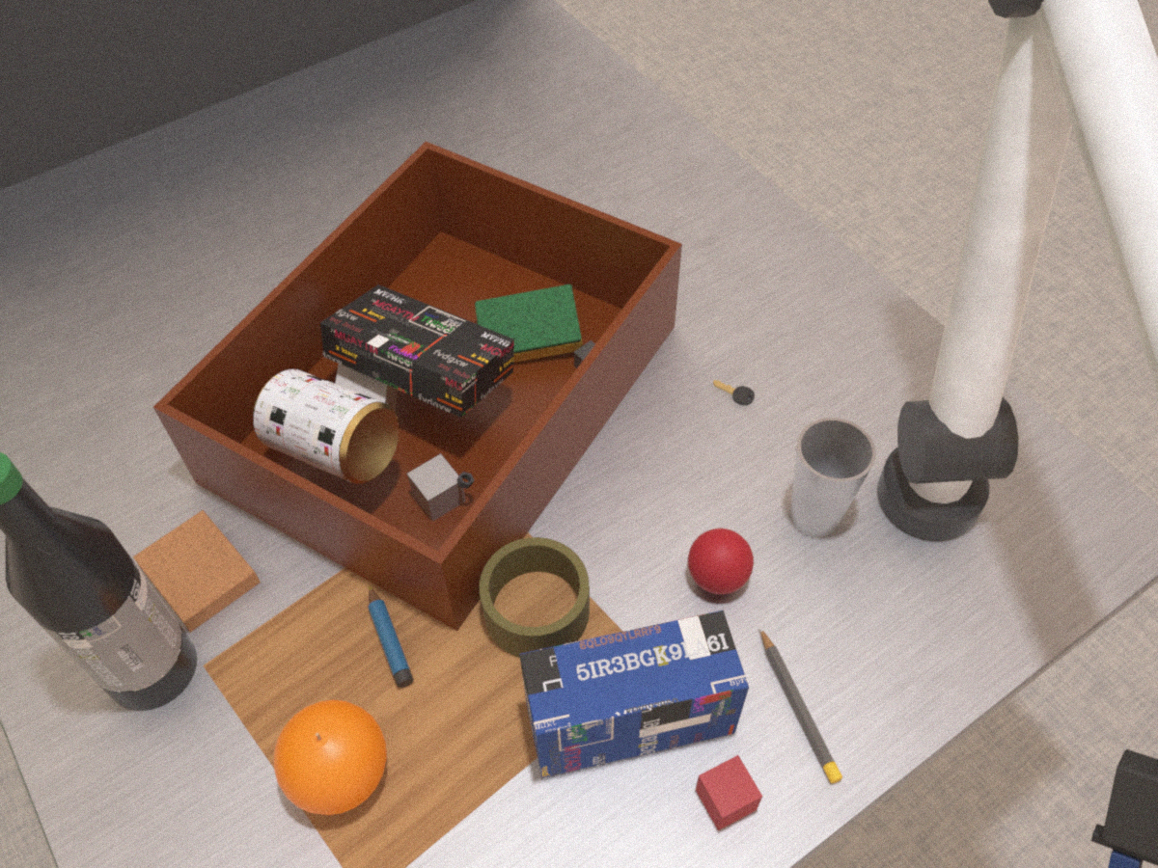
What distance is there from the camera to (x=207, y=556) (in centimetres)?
93.7

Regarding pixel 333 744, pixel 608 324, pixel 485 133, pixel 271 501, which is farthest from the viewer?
pixel 485 133

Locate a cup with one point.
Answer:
(831, 458)

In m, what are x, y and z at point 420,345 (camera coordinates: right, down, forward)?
(-0.143, -0.080, 0.961)

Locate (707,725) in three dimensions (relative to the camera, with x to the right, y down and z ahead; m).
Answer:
(0.100, 0.227, 0.829)

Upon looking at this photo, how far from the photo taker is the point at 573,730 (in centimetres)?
77.1

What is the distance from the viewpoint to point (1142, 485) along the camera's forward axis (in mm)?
1870

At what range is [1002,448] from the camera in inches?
34.56

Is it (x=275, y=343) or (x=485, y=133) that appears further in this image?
(x=485, y=133)

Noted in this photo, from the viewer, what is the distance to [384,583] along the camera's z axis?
927 millimetres

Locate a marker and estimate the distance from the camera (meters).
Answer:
[389, 640], 0.895 meters

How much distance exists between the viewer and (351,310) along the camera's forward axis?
99.9cm

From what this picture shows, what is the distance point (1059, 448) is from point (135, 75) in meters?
1.097

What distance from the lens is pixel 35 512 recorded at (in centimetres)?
68.6

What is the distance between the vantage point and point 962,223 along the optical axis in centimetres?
225.5

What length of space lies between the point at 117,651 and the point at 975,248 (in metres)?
0.703

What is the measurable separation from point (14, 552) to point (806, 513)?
0.618 m

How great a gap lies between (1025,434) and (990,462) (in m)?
0.173

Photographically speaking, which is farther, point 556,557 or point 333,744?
point 556,557
